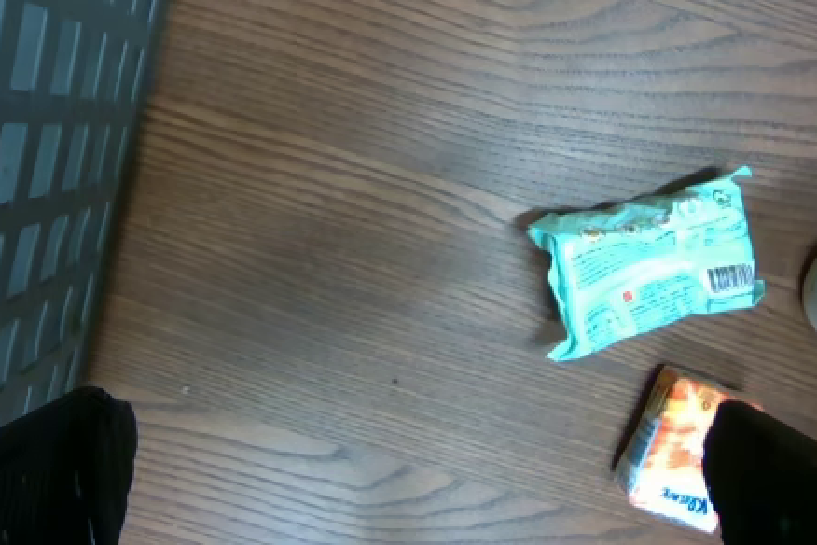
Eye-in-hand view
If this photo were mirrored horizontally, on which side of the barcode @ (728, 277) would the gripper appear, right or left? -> Right.
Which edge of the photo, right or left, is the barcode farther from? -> Left.
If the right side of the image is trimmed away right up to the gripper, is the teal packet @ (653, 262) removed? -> Yes.
